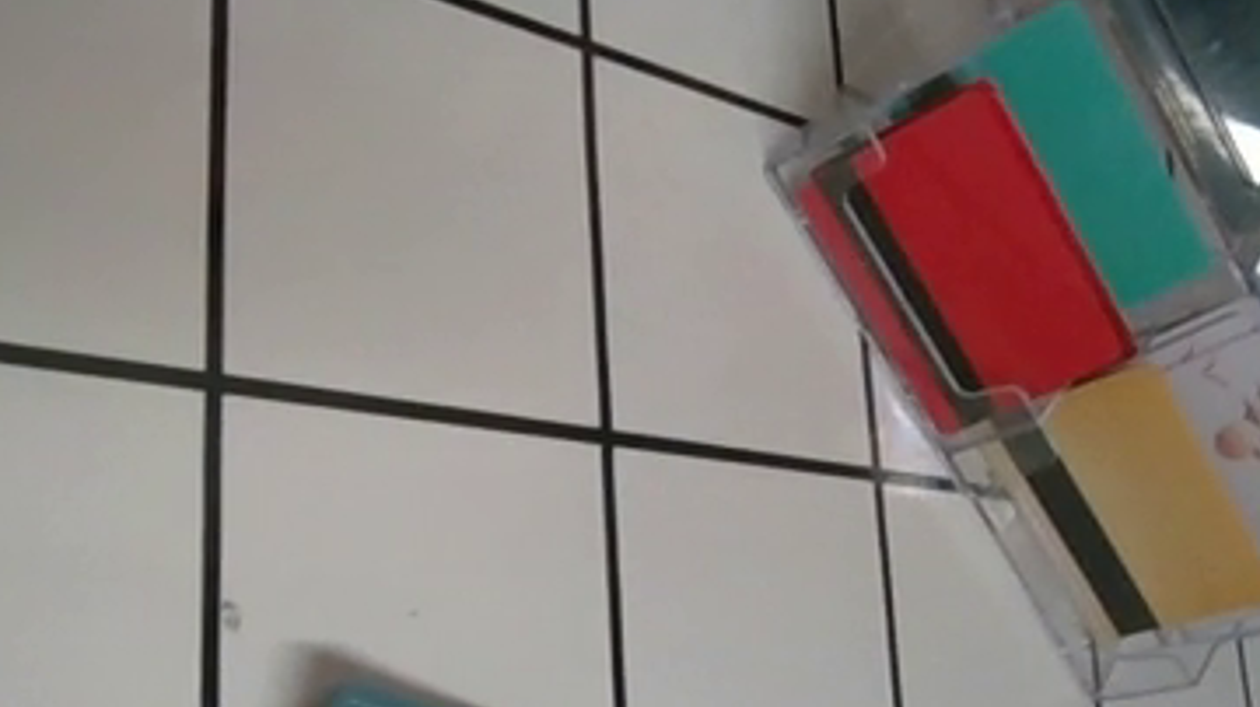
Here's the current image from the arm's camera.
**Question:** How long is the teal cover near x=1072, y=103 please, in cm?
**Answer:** Roughly 8.6cm.

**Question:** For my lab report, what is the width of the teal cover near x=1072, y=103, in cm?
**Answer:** Roughly 2.9cm.

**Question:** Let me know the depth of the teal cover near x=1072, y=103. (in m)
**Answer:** Roughly 0.358m.

